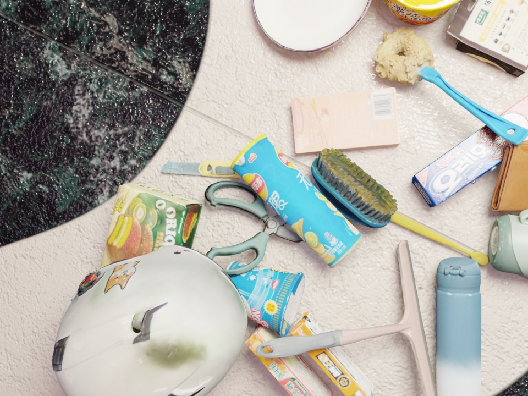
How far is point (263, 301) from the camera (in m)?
0.705
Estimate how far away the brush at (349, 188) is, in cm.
74.2
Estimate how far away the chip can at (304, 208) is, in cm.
74.0
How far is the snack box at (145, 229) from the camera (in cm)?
76.9
